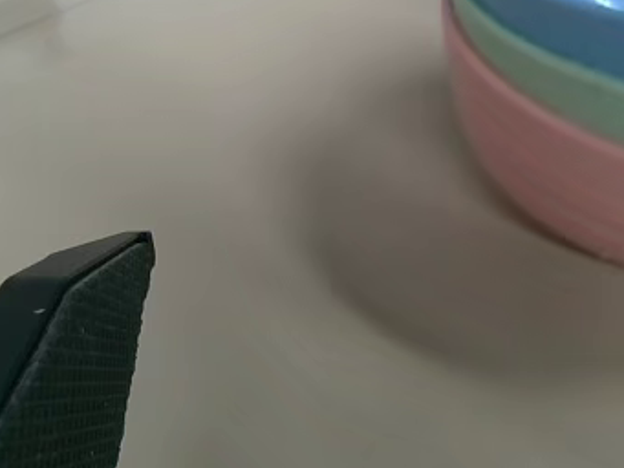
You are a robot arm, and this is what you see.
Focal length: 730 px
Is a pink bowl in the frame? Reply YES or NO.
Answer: YES.
